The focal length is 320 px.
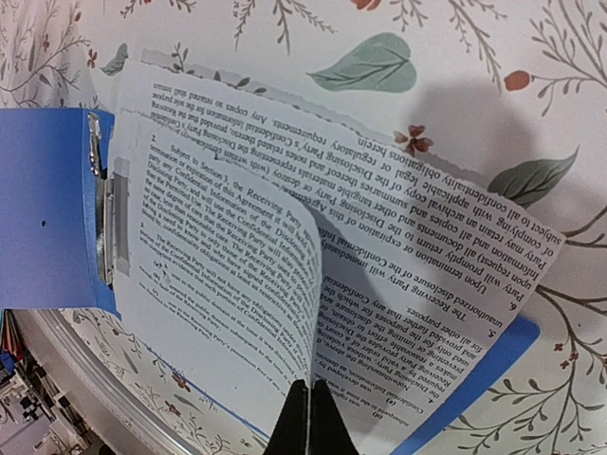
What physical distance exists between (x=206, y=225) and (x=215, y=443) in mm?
217

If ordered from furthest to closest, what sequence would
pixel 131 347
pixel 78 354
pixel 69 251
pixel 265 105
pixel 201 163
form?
pixel 78 354 > pixel 131 347 > pixel 69 251 > pixel 201 163 > pixel 265 105

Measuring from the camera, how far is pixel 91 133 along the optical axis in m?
0.132

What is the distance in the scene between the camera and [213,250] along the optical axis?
14.2cm

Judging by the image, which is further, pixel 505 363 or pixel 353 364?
pixel 353 364

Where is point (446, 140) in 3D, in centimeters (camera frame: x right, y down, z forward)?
(4.2, -2.6, 8.9)

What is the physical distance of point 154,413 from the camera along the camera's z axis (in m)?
0.276

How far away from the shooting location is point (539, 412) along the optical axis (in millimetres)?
101

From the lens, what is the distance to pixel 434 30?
0.257 feet

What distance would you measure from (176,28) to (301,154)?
8.0 centimetres

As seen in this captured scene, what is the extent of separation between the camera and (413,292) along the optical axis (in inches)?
4.27

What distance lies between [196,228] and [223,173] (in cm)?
3.2

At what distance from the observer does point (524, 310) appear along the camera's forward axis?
0.307 ft

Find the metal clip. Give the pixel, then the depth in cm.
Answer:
(109,220), 15.8 cm

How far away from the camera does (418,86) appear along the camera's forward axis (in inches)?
3.42

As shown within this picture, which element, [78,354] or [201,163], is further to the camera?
[78,354]

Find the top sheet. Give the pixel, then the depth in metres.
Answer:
(236, 275), 0.141 metres

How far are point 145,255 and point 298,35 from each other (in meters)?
0.138

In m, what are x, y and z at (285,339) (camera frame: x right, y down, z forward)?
(-0.009, 0.052, 0.141)
